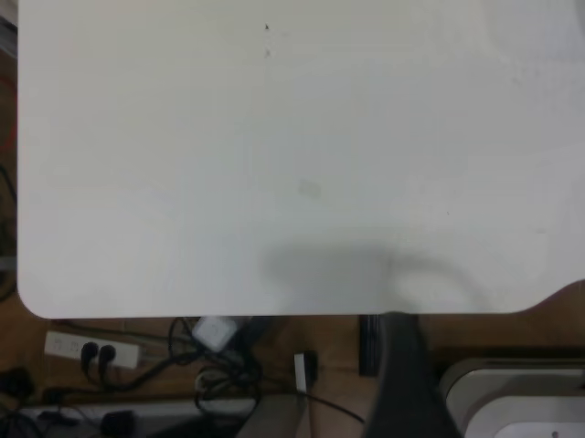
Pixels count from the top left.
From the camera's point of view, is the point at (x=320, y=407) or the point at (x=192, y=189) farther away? The point at (x=320, y=407)
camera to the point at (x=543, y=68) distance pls 16.9 inches
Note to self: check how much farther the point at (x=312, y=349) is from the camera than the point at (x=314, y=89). 32.0 inches
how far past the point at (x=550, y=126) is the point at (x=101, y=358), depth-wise 35.0 inches
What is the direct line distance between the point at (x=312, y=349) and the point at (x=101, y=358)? 19.4 inches
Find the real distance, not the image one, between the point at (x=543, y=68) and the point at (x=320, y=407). 39.1 inches
